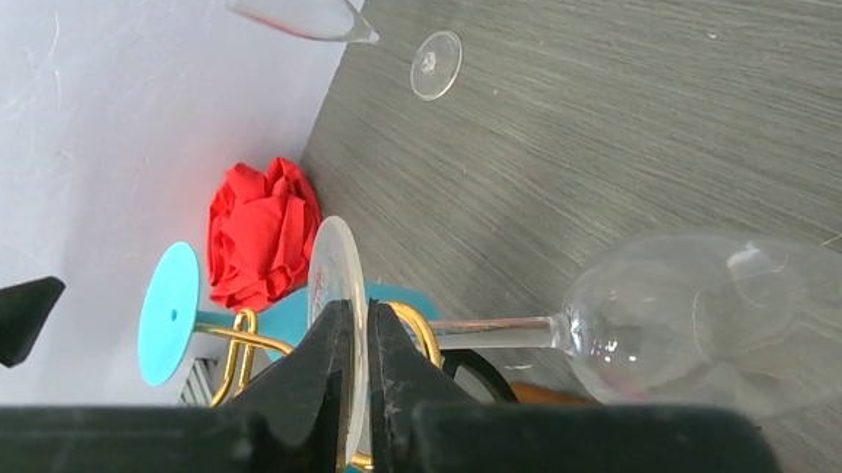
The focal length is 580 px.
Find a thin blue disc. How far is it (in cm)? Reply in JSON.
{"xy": [172, 298], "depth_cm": 29.8}
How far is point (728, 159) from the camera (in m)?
0.33
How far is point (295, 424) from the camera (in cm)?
7.0
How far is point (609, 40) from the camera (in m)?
0.41
